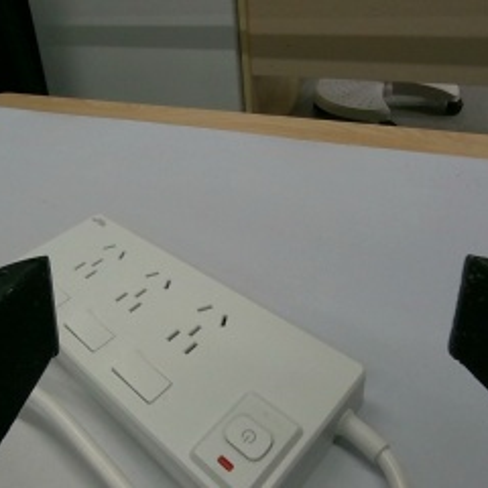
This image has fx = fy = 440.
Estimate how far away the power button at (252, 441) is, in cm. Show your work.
Actual span ≈ 1.8 cm
Endpoints: (230, 422), (265, 452)
Span in the image = √((265 − 230)² + (452 − 422)²) = 46 px
Distance = focal length × actual span ÷ span in the image = 440 × 1.8 ÷ 46 = 17.2 cm
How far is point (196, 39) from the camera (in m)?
1.450
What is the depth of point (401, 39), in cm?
126.2
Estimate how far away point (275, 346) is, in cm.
20.9
